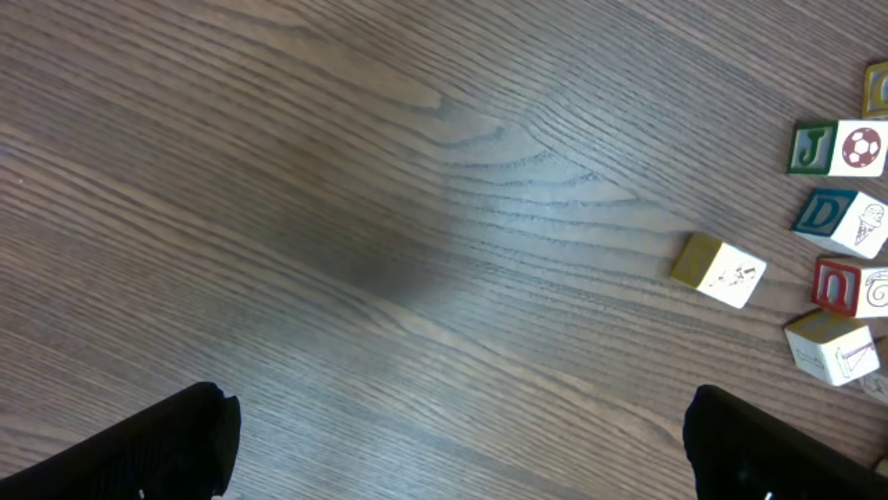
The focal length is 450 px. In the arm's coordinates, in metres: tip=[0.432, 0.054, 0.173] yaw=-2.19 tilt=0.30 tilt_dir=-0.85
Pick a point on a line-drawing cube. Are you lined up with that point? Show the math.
Line-drawing cube: at (842, 214)
Spot straight below the gripper: (424, 258)
Error right in the picture ≈ 0.235 m
Error up in the picture ≈ 0.030 m
Picture right, in the arm's axes = (cos(yaw), sin(yaw)) = (cos(-2.19), sin(-2.19)) = (-0.580, -0.814)
Picture up, in the arm's axes = (-sin(yaw), cos(yaw)) = (0.814, -0.580)
Move = error right × picture right + error up × picture up = 0.235 × (-0.580, -0.814) + 0.030 × (0.814, -0.580) = (-0.112, -0.209) m
Target = tip + move = (0.432, 0.054) + (-0.112, -0.209) = (0.320, -0.155) m
Distance to move = √((-0.112)² + (-0.209)²) = 0.237 m
Lined up (within 0.02 m)? 0.237 ≥ 0.02, so no
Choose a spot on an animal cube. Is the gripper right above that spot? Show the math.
Animal cube: at (716, 268)
Spot straight below the gripper: (424, 258)
Error right in the picture ≈ 0.163 m
Error up in the picture ≈ -0.001 m
Picture right, in the arm's axes = (cos(yaw), sin(yaw)) = (cos(-2.19), sin(-2.19)) = (-0.580, -0.814)
Picture up, in the arm's axes = (-sin(yaw), cos(yaw)) = (0.814, -0.580)
Move = error right × picture right + error up × picture up = 0.163 × (-0.580, -0.814) + (-0.001) × (0.814, -0.580) = (-0.095, -0.132) m
Target = tip + move = (0.432, 0.054) + (-0.095, -0.132) = (0.337, -0.078) m
Distance to move = √((-0.095)² + (-0.132)²) = 0.163 m
Lined up (within 0.02 m)? 0.163 ≥ 0.02, so no
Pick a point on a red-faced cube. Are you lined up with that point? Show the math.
Red-faced cube: at (849, 293)
Spot straight below the gripper: (424, 258)
Error right in the picture ≈ 0.252 m
Error up in the picture ≈ -0.017 m
Picture right, in the arm's axes = (cos(yaw), sin(yaw)) = (cos(-2.19), sin(-2.19)) = (-0.580, -0.814)
Picture up, in the arm's axes = (-sin(yaw), cos(yaw)) = (0.814, -0.580)
Move = error right × picture right + error up × picture up = 0.252 × (-0.580, -0.814) + (-0.017) × (0.814, -0.580) = (-0.160, -0.195) m
Target = tip + move = (0.432, 0.054) + (-0.160, -0.195) = (0.272, -0.141) m
Distance to move = √((-0.160)² + (-0.195)²) = 0.252 m
Lined up (within 0.02 m)? 0.252 ≥ 0.02, so no
